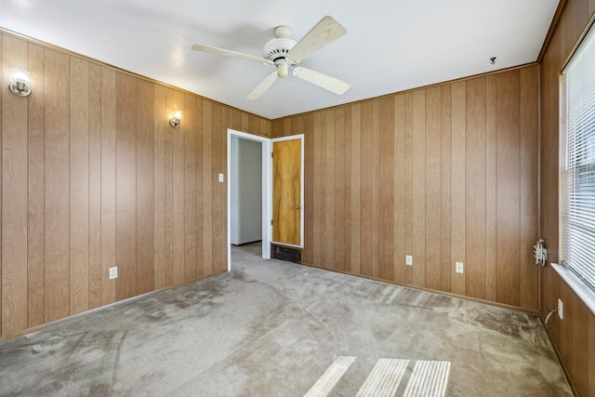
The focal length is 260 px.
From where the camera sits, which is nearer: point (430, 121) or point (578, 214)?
point (578, 214)

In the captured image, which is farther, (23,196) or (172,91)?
(172,91)

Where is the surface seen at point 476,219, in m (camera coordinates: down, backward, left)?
(0.24, -2.84, -1.98)

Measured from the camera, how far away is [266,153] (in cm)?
460

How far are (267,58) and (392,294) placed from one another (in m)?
2.83

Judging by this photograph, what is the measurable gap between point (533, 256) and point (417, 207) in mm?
1162

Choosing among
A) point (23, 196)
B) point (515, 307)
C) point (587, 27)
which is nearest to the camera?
point (587, 27)

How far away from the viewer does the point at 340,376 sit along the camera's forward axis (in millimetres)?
1693

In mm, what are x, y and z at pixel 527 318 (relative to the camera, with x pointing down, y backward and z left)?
(1145, -2449, -2196)

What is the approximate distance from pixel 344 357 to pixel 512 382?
105 cm

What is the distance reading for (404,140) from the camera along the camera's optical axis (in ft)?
10.8

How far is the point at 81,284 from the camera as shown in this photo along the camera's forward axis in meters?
2.49

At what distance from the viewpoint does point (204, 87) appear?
321 cm

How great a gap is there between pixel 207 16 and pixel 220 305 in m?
2.63

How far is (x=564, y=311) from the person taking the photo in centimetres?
175

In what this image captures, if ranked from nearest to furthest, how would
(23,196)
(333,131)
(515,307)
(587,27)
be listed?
(587,27)
(23,196)
(515,307)
(333,131)

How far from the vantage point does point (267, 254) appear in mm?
4629

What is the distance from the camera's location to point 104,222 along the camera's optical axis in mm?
2648

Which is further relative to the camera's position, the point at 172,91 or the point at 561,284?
the point at 172,91

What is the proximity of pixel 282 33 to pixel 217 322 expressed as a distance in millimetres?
2533

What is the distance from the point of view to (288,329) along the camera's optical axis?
7.43 ft

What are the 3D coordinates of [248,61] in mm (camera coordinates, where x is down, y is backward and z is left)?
(-1317, -2473, 470)

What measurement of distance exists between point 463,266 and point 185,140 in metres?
3.72
